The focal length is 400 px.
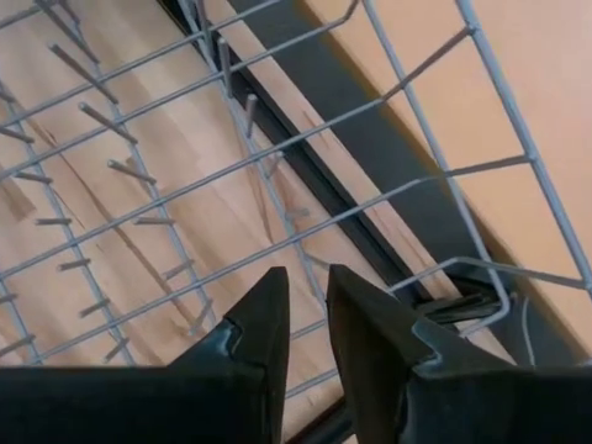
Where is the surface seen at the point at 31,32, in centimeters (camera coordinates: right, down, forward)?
(-21.7, -15.6, 31.2)

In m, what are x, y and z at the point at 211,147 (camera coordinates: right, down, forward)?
(-0.071, -0.062, 0.331)

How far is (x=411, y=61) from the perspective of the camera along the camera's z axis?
35.3 centimetres

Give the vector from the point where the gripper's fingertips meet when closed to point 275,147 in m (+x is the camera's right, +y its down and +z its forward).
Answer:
(-0.019, -0.080, 0.223)

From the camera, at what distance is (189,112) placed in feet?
1.079

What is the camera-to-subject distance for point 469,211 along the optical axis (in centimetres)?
36.1

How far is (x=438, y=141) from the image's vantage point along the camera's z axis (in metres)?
0.356

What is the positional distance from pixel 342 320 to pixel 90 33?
339 millimetres

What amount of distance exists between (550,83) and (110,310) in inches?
16.71

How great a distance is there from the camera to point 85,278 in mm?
318

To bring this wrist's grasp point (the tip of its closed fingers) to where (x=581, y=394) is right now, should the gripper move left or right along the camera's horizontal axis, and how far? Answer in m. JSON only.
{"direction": "right", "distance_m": 0.023}

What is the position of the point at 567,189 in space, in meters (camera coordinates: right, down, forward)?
(0.237, -0.029, 0.370)

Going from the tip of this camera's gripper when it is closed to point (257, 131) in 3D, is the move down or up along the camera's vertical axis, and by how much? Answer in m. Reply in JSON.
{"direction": "up", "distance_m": 0.095}

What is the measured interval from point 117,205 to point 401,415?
308mm

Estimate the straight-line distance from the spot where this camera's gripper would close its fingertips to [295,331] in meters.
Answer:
0.240

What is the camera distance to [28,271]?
0.313 meters

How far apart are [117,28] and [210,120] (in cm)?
10.7

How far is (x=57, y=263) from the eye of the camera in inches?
12.44

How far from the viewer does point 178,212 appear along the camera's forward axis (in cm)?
32.8

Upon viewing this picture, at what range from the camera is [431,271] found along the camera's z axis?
0.345m

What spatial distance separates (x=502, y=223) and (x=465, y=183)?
0.048 metres
